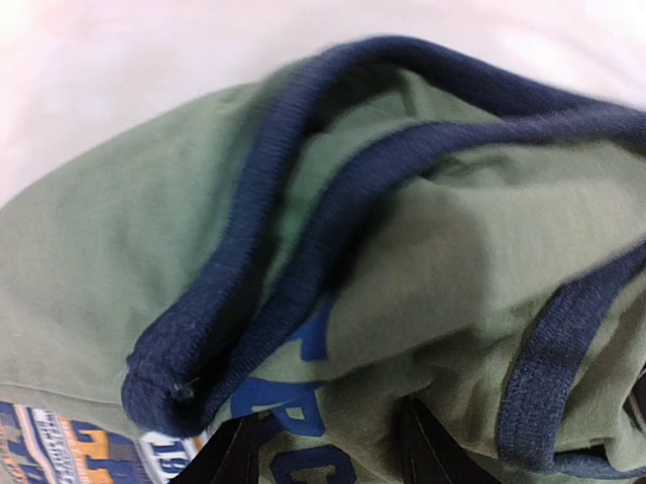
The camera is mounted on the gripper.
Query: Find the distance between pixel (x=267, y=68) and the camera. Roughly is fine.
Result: 0.10 m
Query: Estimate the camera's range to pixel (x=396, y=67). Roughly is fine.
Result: 0.09 m
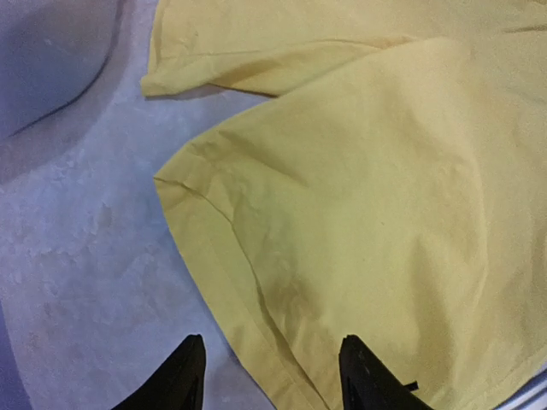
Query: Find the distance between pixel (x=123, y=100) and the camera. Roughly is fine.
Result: 0.22 m
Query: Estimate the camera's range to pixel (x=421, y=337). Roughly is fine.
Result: 0.17 m
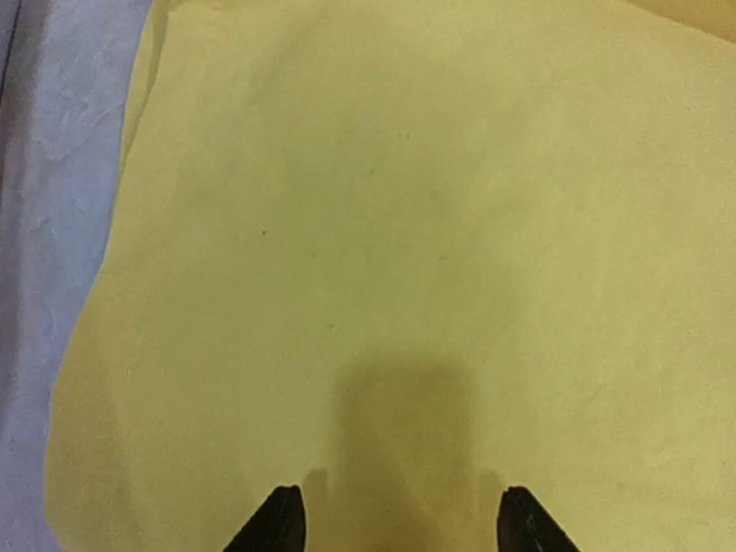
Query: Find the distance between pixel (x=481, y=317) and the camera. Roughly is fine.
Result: 0.14 m
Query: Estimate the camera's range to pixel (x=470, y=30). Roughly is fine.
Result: 0.16 m
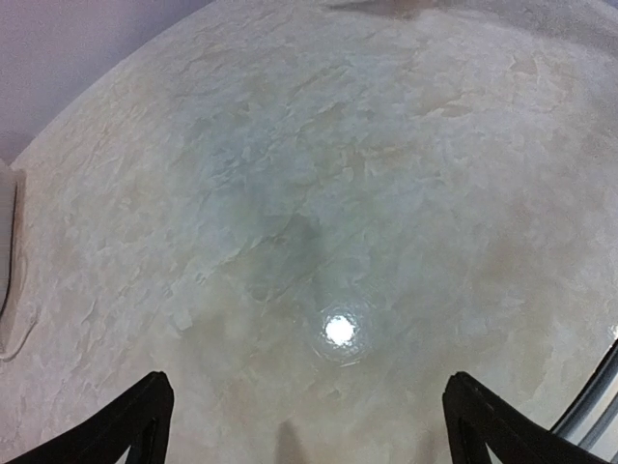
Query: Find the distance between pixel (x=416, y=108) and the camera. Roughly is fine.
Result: 0.25 m
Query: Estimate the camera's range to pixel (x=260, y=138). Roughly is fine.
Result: 0.27 m
